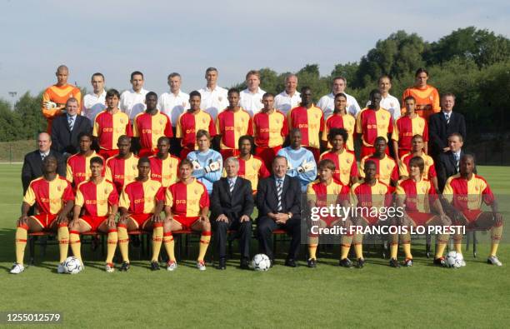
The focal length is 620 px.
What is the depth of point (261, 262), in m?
7.520
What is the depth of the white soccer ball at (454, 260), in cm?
771.5
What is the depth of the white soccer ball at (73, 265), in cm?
725.8
